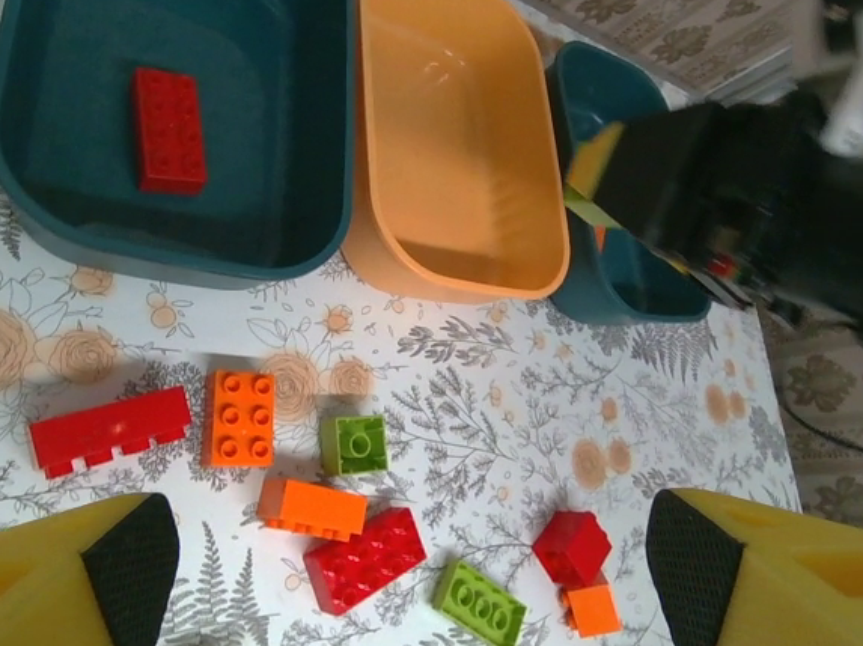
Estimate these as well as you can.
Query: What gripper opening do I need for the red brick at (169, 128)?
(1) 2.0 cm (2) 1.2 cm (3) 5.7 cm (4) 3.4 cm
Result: (4) 3.4 cm
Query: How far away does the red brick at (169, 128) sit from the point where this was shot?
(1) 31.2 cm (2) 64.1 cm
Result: (1) 31.2 cm
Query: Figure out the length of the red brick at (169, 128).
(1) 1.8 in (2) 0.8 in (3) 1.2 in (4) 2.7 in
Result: (4) 2.7 in
